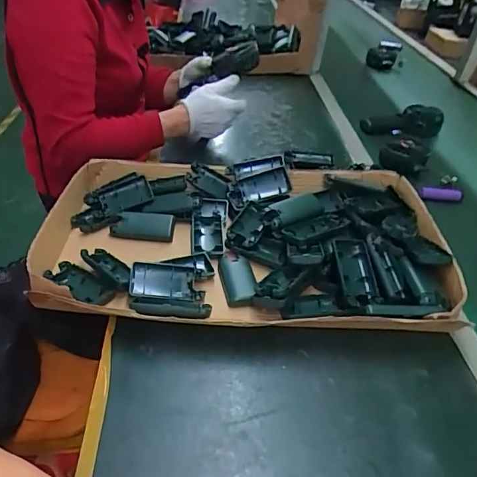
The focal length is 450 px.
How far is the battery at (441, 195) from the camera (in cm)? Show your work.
Edge pixels: (418, 192), (462, 196)
Physical span ~ 7.7 cm
Apparent span = sqrt((462 - 418)**2 + (196 - 192)**2) = 44 px
Depth = focal length * physical span / apparent span = 450 * 7.7 / 44 = 78.8 cm
